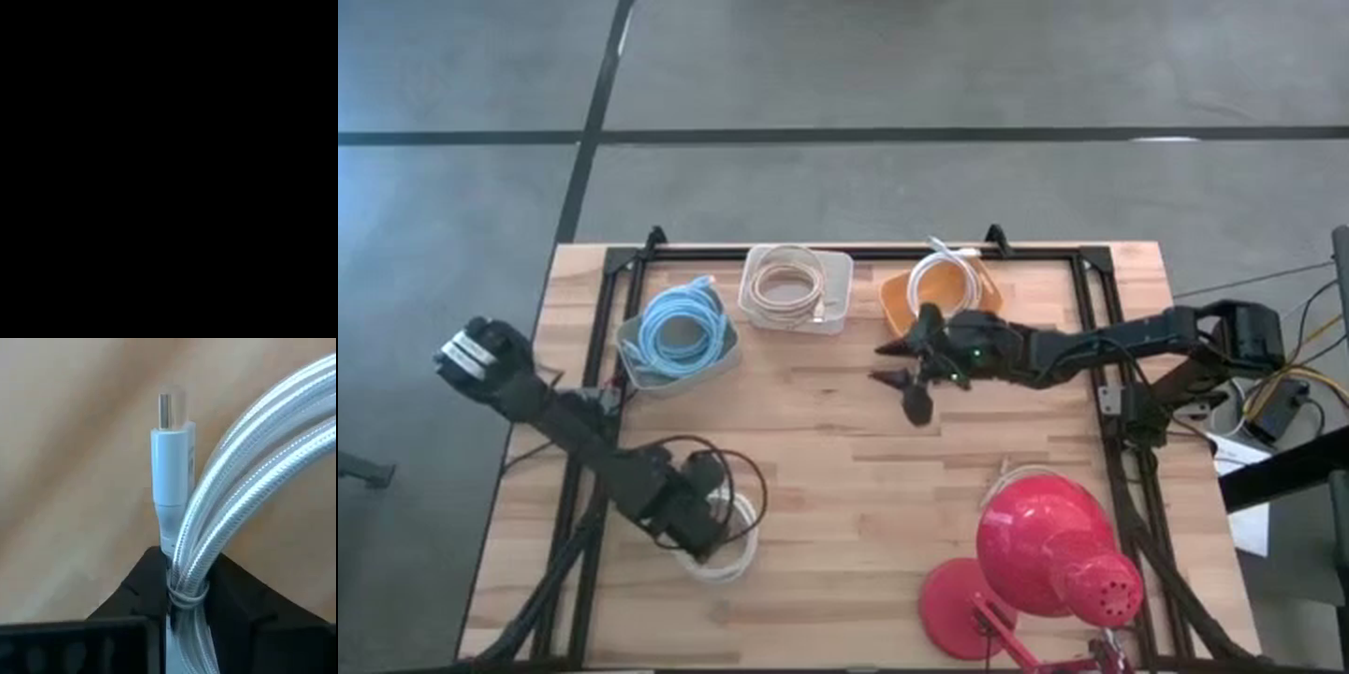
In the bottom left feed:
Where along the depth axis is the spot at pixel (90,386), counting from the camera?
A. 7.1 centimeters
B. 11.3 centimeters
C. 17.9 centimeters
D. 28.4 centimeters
B

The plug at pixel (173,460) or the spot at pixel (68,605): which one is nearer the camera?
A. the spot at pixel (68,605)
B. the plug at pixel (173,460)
B

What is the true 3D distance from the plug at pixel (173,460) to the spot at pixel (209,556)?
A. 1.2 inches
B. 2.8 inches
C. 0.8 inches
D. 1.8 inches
A

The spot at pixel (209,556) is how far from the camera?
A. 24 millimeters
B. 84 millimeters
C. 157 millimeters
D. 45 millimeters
B

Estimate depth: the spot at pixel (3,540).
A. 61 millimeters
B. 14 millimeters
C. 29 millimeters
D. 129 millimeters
D

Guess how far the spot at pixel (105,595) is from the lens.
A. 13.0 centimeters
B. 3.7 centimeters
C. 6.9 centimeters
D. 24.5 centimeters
A

